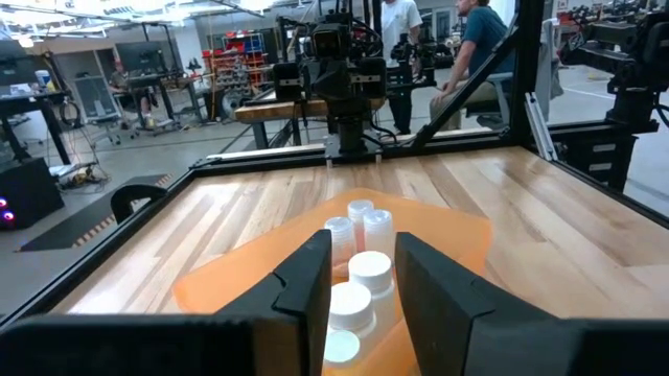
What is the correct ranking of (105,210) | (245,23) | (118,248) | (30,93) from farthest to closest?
(245,23) → (30,93) → (105,210) → (118,248)

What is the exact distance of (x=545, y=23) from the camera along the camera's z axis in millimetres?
719

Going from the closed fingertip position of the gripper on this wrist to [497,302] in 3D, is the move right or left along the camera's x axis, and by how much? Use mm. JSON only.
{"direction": "right", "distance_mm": 20}

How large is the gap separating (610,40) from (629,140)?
22.9 cm

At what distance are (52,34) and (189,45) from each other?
5.215 ft

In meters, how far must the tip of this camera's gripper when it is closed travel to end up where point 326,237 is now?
0.017

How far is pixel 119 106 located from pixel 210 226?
5.281m

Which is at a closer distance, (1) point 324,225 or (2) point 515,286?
(2) point 515,286

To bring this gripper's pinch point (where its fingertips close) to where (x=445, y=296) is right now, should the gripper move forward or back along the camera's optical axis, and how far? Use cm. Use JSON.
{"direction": "back", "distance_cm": 4.2}

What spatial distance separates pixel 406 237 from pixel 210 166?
2.734 ft

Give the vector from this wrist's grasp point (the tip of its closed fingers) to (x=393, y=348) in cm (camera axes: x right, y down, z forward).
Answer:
(3.0, 9.3, 13.1)

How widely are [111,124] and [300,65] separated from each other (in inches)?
209.36

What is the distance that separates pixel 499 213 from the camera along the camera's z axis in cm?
49.8

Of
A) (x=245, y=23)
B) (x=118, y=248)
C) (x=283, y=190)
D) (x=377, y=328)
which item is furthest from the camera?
(x=245, y=23)

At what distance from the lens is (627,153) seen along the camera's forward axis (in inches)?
30.65

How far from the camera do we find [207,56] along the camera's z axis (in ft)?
14.792

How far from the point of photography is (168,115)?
4.909 meters

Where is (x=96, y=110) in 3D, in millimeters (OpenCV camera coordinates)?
(-3298, -1109, 4598)

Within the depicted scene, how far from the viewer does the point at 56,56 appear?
14.085 feet

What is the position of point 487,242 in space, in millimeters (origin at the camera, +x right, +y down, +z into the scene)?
(147, 51, 328)

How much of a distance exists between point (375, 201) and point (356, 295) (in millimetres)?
194

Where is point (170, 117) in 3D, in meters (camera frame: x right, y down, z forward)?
(-2.406, -1.065, 4.879)

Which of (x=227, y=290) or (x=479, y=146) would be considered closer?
(x=227, y=290)

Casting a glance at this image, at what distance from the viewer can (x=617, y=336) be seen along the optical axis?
0.117 feet

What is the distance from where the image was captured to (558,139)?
78.0cm

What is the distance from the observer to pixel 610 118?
0.793 m

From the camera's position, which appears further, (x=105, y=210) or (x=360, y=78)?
(x=105, y=210)
